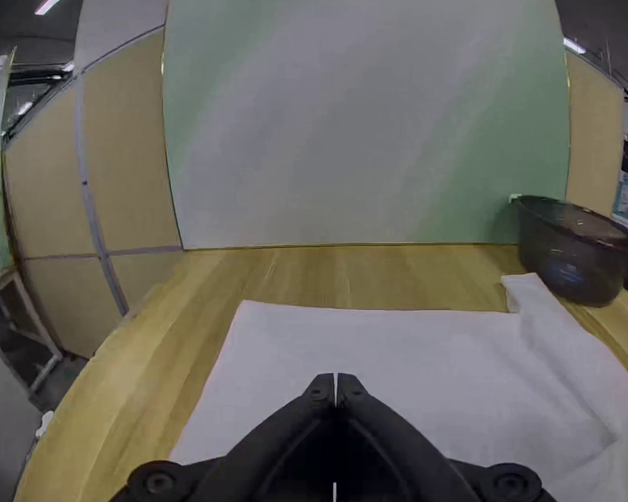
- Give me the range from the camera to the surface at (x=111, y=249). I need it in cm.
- 72.9 cm
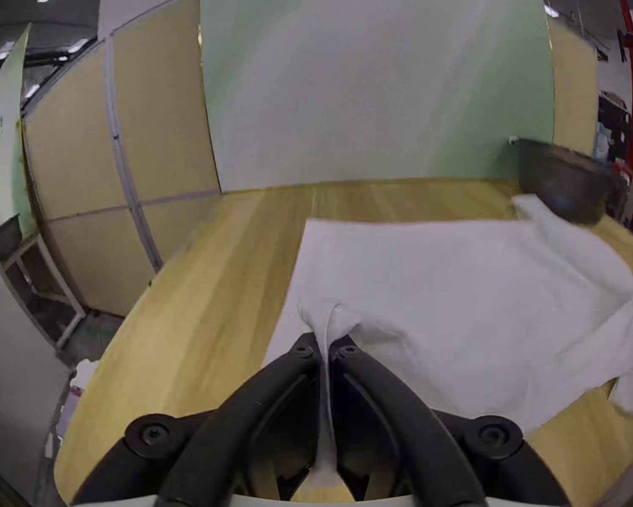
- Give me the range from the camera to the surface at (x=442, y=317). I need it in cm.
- 25.1 cm
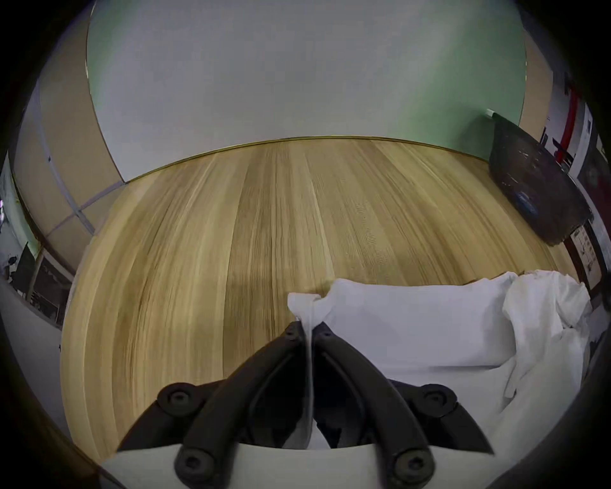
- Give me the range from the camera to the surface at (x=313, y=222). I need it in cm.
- 18.2 cm
